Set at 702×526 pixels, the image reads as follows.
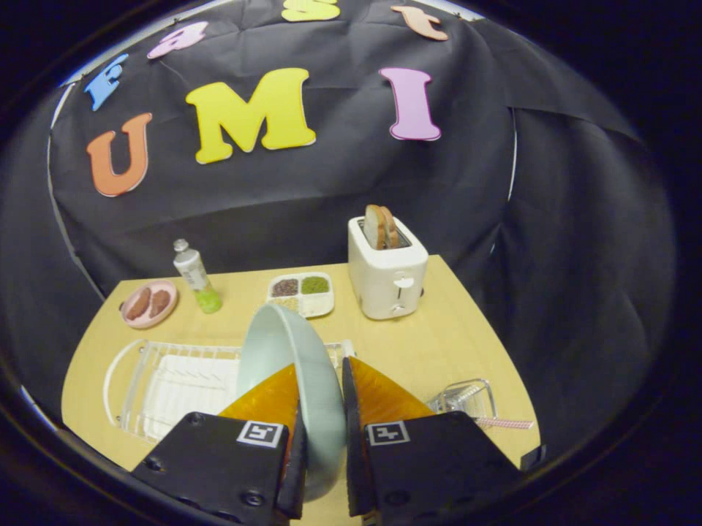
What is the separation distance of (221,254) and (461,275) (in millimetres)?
914

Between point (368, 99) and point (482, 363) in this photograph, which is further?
point (368, 99)

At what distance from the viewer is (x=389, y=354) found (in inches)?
15.74

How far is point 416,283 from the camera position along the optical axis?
44.0 cm

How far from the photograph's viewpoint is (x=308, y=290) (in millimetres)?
557

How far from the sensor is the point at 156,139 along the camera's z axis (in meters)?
0.400

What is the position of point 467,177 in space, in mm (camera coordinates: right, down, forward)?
(405, -334, 686)

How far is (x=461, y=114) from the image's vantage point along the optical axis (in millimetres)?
549

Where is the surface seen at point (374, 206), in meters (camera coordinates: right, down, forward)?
(0.052, -0.137, 0.485)

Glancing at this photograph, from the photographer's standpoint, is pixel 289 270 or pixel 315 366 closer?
pixel 315 366

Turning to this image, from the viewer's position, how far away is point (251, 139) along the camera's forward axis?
19.91 inches

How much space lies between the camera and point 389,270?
41.2 centimetres

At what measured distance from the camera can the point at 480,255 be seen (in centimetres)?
87.7

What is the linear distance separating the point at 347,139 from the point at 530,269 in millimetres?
771

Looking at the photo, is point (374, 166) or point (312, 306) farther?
point (374, 166)

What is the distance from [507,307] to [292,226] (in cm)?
87.7

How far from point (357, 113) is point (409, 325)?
2.067 feet

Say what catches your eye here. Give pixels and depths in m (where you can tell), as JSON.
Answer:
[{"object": "square black-and-white coded marker", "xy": [259, 433], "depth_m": 0.053}, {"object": "bottle", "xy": [193, 272], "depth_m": 0.412}, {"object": "plate", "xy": [280, 343]}]
